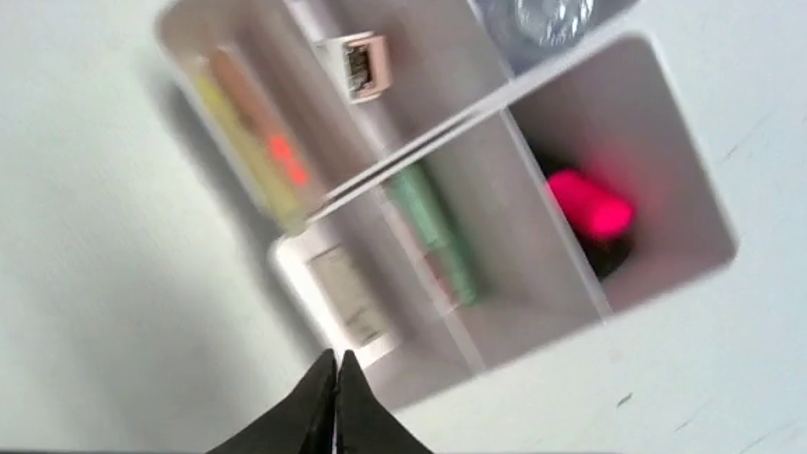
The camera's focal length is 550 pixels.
Is the white organiser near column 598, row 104 located on the left relative to the gripper in this image?

No

How far ahead of the fingertips is the white organiser, measured along the gripper's pointing direction? Answer in a sentence.

Only counting the approach direction, the white organiser is forward of the fingertip plane by 11.8 cm.

